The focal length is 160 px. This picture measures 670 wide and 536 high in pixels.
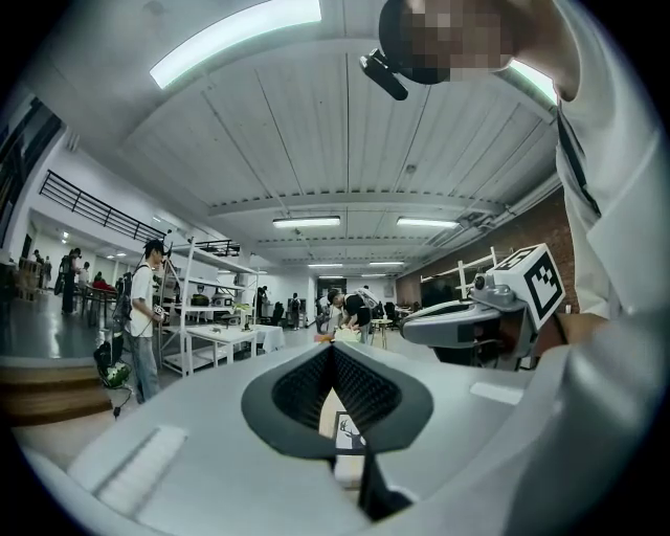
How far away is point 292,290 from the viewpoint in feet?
17.710

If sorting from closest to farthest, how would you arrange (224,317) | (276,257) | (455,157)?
(455,157) → (224,317) → (276,257)

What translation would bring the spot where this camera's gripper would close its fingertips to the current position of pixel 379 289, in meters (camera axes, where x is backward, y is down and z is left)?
(-5.414, 0.797, -1.669)

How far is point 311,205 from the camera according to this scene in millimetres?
2484

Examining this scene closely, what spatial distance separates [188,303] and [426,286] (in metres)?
6.063

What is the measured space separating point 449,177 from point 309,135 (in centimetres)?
215.7

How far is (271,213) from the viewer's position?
10.061ft

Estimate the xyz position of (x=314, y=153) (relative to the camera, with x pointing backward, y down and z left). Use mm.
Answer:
(-1726, -1411, 229)

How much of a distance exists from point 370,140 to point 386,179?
2.474 feet

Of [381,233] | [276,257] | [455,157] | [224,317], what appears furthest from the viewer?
[276,257]

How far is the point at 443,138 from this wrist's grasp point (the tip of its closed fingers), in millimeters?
2404

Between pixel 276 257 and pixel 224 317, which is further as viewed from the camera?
pixel 276 257

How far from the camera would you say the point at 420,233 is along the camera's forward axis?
404.1 centimetres

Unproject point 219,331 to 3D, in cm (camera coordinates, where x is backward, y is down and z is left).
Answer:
(-166.5, 83.0, 143.6)

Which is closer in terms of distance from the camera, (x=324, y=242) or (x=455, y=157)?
(x=455, y=157)

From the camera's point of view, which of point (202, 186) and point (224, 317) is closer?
point (202, 186)

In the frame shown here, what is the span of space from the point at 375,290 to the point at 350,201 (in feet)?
12.583

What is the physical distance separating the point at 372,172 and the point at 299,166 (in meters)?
1.024

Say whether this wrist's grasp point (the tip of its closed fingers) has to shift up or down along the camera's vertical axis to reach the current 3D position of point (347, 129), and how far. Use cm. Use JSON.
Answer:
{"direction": "up", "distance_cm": 154.5}

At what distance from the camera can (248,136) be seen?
1375 mm

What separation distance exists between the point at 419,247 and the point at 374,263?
1.550 metres

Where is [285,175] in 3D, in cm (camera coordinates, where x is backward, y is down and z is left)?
(-206.3, -132.0, 69.2)

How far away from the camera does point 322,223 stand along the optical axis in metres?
2.740

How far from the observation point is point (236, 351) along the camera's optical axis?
8.509ft

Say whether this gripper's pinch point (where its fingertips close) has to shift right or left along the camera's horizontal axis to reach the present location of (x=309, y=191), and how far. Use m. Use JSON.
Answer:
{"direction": "left", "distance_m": 0.398}

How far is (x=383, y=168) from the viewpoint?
1.959 meters

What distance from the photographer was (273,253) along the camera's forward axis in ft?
16.800
